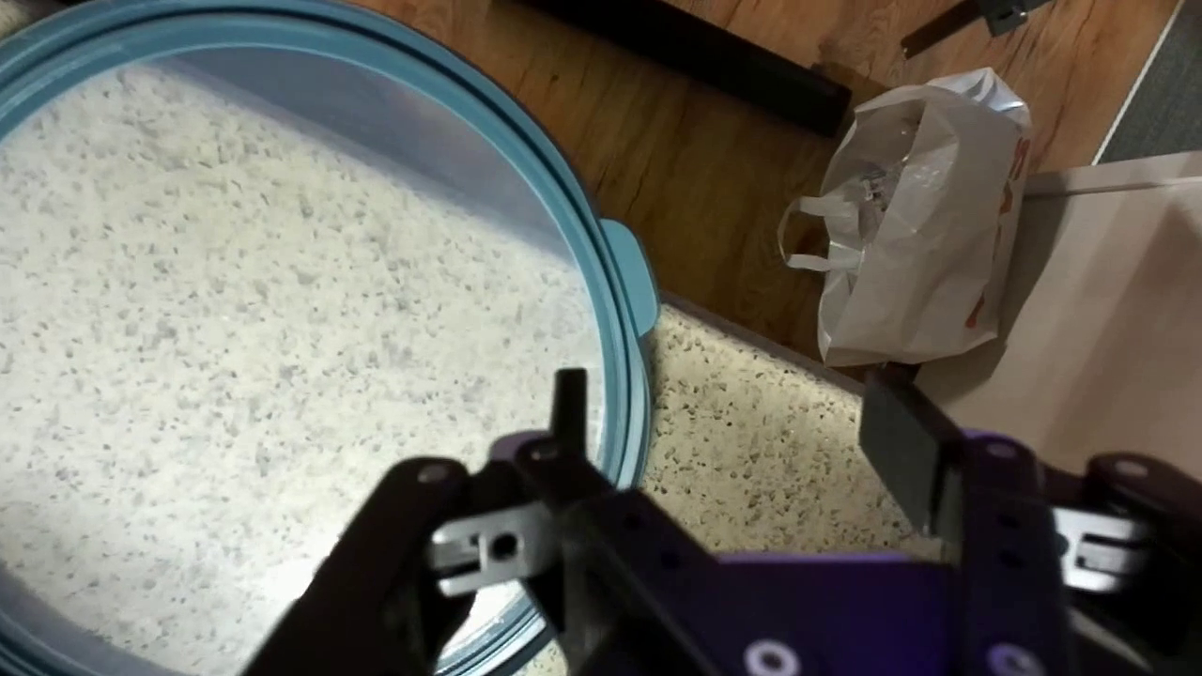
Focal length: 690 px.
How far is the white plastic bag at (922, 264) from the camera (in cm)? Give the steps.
Real span ≈ 34.6 cm
Edges: (885, 94), (943, 356)
Span in pixels = √((943 − 885)² + (356 − 94)²) = 268 px
Distance = focal length × real span ÷ span in pixels = 690 × 34.6 ÷ 268 = 89.1 cm
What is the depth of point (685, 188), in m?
1.120
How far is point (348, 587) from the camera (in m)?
0.088
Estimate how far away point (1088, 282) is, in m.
0.836
